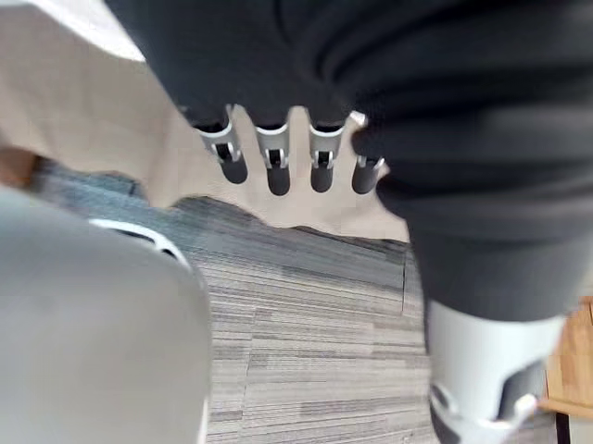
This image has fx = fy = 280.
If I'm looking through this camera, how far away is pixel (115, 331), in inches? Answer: 4.4 in
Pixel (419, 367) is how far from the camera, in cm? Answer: 88.2 cm
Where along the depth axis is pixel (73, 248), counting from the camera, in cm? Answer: 11.1 cm
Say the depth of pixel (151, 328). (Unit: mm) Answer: 121 mm
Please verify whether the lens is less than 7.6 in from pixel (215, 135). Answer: yes
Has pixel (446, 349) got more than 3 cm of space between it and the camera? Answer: yes
